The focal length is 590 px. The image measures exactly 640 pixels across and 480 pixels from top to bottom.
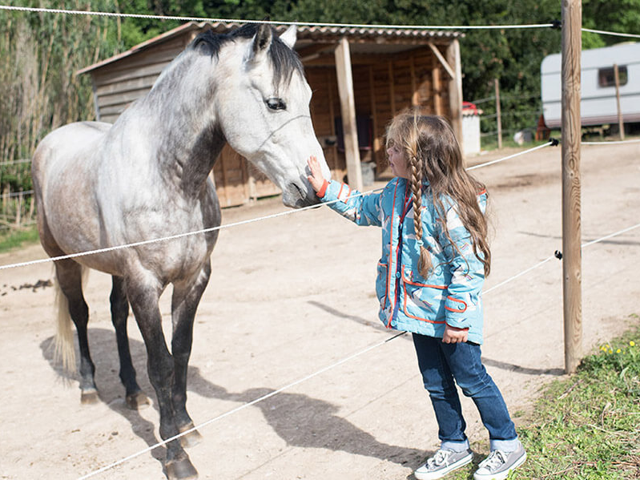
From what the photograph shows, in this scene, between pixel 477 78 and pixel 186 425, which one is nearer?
pixel 186 425

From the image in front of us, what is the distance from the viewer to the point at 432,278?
87.9 inches

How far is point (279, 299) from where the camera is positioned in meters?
5.68

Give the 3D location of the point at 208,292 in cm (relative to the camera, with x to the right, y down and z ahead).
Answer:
(-115, 55, 610)

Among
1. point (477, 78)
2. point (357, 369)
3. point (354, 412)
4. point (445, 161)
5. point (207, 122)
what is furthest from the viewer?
point (477, 78)

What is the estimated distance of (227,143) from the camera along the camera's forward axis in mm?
2675

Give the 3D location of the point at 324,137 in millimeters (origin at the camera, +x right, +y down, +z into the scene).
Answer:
(94, -2394, 13773)

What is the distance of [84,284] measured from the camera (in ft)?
14.1

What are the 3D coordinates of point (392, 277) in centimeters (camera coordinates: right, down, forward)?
(28, 15, 231)

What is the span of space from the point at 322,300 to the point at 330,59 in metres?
8.93

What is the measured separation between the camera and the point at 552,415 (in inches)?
114

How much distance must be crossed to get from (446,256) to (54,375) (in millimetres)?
3357

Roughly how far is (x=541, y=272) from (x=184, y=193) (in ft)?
13.2

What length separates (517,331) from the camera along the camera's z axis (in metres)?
4.22

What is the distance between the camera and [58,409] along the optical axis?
12.3ft

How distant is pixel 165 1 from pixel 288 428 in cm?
2934

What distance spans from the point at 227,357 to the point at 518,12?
21.4 metres

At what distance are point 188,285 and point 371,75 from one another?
41.2ft

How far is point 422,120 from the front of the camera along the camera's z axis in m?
2.22

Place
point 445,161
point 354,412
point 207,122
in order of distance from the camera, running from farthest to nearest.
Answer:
point 354,412, point 207,122, point 445,161

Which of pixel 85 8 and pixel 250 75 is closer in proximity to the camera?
pixel 250 75

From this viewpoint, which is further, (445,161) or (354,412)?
(354,412)

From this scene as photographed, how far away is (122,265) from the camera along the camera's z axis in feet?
9.36
